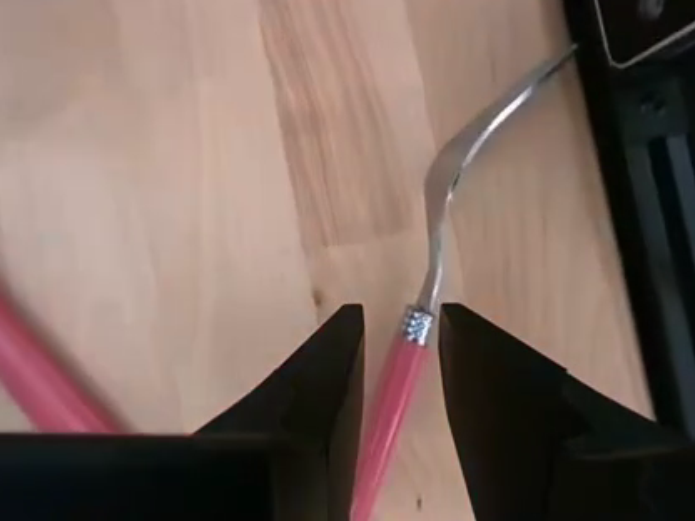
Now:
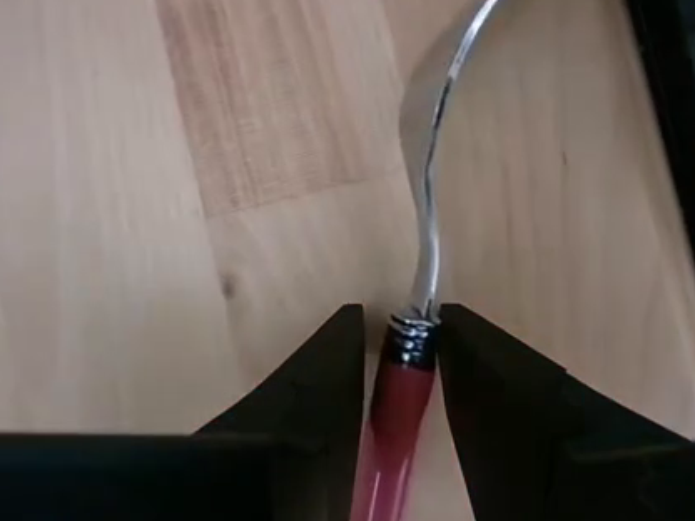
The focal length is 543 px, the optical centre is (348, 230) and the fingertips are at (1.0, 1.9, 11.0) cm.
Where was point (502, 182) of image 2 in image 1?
[501, 237]
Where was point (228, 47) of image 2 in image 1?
[325, 143]
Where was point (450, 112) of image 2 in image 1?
[465, 185]
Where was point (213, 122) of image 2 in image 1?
[312, 190]
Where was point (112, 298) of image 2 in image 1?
[236, 301]
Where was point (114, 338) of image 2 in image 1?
[236, 328]
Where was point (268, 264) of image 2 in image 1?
[346, 283]
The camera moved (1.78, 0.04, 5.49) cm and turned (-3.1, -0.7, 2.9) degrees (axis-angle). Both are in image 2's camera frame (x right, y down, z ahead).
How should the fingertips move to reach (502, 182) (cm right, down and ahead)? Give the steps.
Match in image 1: (501, 237)
Lens distortion: small
Corrected for the turn = (501, 237) rotated by (3.1, 0.7, -2.9) degrees = (508, 200)
Disparity in y = 200 - 182 = 18 px
Pixels from centre = 200 - 230 = -30 px
Depth = (focal length × move down - pixels from centre × move ahead) / disparity = (543 × 0.04 - (-30) × 5.49) / 18 = (21.72 - (-164.7)) / 18 = 186.42 / 18 = 10.4 cm
Right of the camera = (x - centre x) × depth / focal length = (502 - 348) × 10.4 / 543 = 2.9 cm
Down from the camera = (y - centre y) × depth / focal length = (182 - 230) × 10.4 / 543 = -0.9 cm
From the fingertips = (right, down, depth) - fingertips = (2.9, -0.9, 10.4) - (1.0, 1.9, 11.0) = (1.9, -2.8, -0.6) cm
Between the fingers? no
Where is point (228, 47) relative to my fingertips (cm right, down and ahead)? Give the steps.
Match in image 1: (325, 143)
Lens distortion: small
Corrected for the turn = (325, 143) rotated by (3.1, 0.7, -2.9) degrees = (326, 114)
Disparity in x = 326 - 228 = 98 px
Pixels from centre = 326 - 348 = -22 px
Depth = (focal length × move right - pixels from centre × move ahead) / disparity = (543 × 1.78 - (-22) × 5.49) / 98 = (966.54 - (-120.78)) / 98 = 1087.32 / 98 = 11.1 cm
Right of the camera = (x - centre x) × depth / focal length = (228 - 348) × 11.1 / 543 = -2.5 cm
Down from the camera = (y - centre y) × depth / focal length = (47 - 230) × 11.1 / 543 = -3.7 cm
From the fingertips = (right, down, depth) - fingertips = (-2.5, -3.7, 11.1) - (1.0, 1.9, 11.0) = (-3.5, -5.6, 0.1) cm
Between the fingers? no
